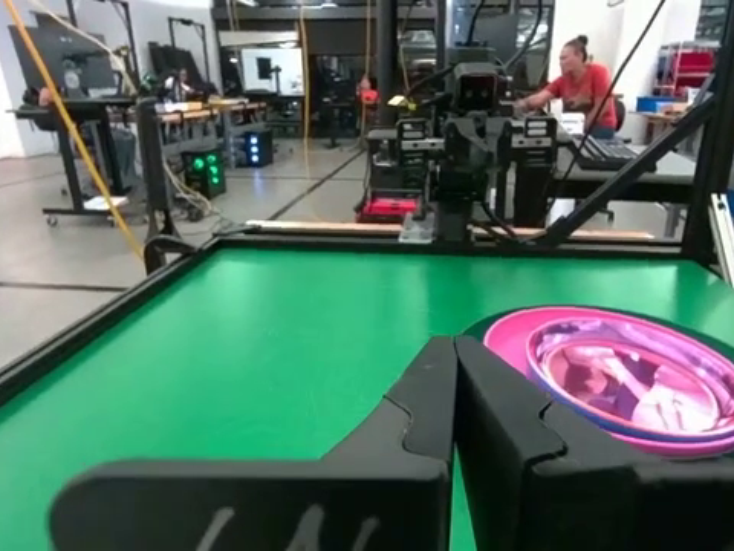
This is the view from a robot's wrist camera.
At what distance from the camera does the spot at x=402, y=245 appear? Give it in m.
0.806 m
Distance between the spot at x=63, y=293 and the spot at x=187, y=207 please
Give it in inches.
60.2 in
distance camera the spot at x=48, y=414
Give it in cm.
42.9 cm
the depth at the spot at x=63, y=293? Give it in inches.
120.8 in
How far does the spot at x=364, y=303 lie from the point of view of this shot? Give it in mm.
619 mm
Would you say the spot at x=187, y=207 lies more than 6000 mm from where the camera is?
no
